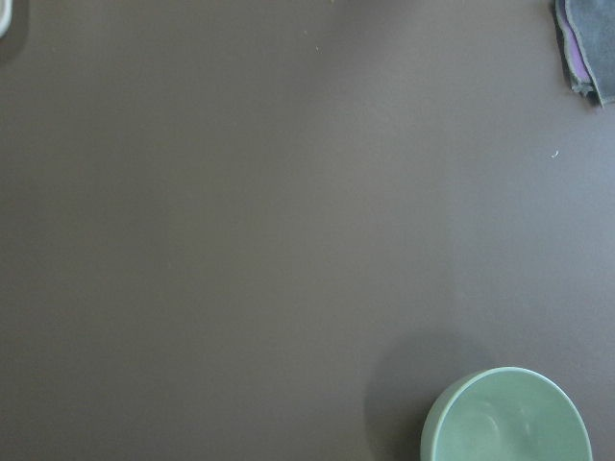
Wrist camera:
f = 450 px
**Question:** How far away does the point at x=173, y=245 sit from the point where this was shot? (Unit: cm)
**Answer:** Around 35 centimeters.

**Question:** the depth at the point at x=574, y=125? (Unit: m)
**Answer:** Roughly 0.46 meters from the viewpoint.

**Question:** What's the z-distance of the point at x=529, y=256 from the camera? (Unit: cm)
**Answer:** Estimated at 42 centimeters.

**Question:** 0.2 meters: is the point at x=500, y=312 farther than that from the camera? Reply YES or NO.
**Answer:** YES

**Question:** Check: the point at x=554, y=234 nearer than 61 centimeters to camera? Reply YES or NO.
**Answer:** YES

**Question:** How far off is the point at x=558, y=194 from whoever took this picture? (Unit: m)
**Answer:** Maybe 0.44 meters.

